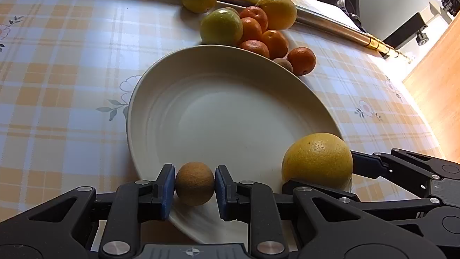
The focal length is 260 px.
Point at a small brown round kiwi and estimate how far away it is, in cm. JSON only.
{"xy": [194, 183], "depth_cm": 13.7}
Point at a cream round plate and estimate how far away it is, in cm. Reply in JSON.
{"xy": [215, 96], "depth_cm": 24.1}
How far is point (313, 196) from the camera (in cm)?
8.8
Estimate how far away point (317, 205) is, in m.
0.085
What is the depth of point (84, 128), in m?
0.186
